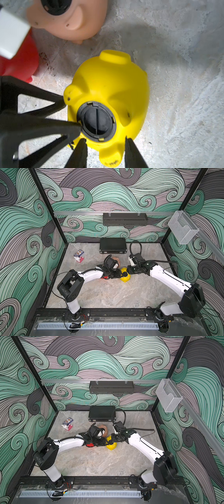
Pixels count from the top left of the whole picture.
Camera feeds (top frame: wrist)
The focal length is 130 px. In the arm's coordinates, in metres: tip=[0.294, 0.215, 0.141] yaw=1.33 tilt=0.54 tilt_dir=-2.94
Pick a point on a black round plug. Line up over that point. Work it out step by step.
Black round plug: at (96, 120)
Spot straight below the gripper: (114, 122)
Gap right in the image ≈ -0.020 m
Gap up in the image ≈ -0.001 m
Image right, in the arm's axes = (cos(yaw), sin(yaw)) = (cos(1.33), sin(1.33)) = (0.238, 0.971)
Image up, in the arm's axes = (-sin(yaw), cos(yaw)) = (-0.971, 0.238)
Move = gap right * image right + gap up * image up = -0.020 * (0.238, 0.971) + (-0.001) * (-0.971, 0.238) = (-0.004, -0.020) m
New position = tip + move = (0.294, 0.215) + (-0.004, -0.020) = (0.290, 0.195) m
Distance to move = sqrt((-0.004)^2 + (-0.020)^2) = 0.02040 m
Already lined up (within 0.02 m)? 0.02040 >= 0.02, so no
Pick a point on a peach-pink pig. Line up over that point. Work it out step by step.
Peach-pink pig: at (86, 4)
Spot straight below the gripper: (114, 122)
Gap right in the image ≈ -0.035 m
Gap up in the image ≈ 0.122 m
Image right, in the arm's axes = (cos(yaw), sin(yaw)) = (cos(1.33), sin(1.33)) = (0.238, 0.971)
Image up, in the arm's axes = (-sin(yaw), cos(yaw)) = (-0.971, 0.238)
Move = gap right * image right + gap up * image up = -0.035 * (0.238, 0.971) + 0.122 * (-0.971, 0.238) = (-0.127, -0.005) m
New position = tip + move = (0.294, 0.215) + (-0.127, -0.005) = (0.167, 0.210) m
Distance to move = sqrt((-0.127)^2 + (-0.005)^2) = 0.127 m
Already lined up (within 0.02 m)? 0.127 >= 0.02, so no
